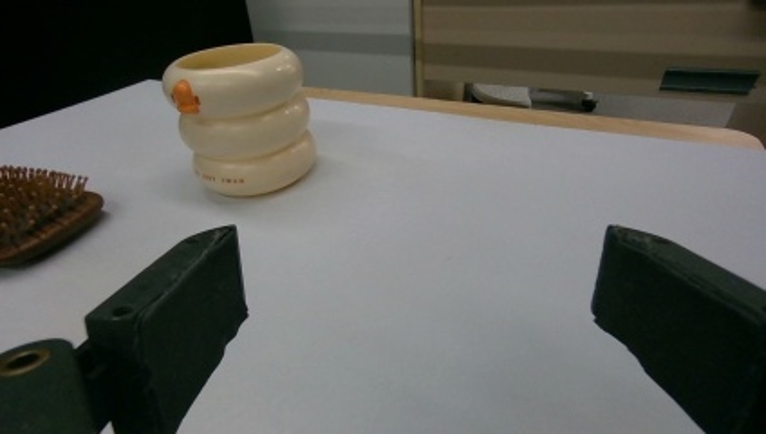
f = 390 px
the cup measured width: 3.8 inches
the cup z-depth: 11.0 inches
